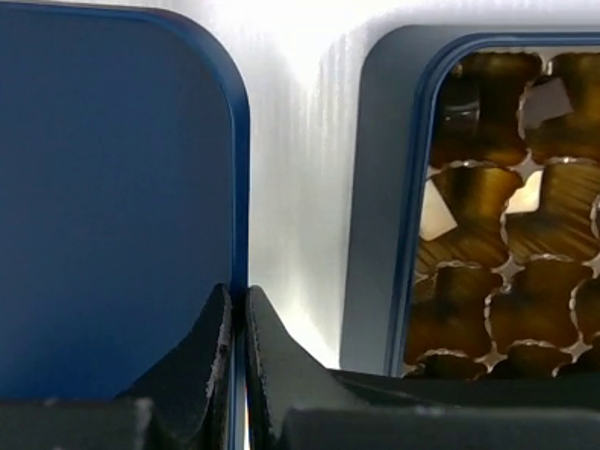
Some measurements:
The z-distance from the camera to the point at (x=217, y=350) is 101mm.
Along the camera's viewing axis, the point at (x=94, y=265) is 171mm out.
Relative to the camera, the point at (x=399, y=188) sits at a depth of 224mm.
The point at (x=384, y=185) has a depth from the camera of 237mm.
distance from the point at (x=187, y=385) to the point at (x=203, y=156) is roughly 70mm
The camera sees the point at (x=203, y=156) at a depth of 142mm.
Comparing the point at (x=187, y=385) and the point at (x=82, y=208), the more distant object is the point at (x=82, y=208).
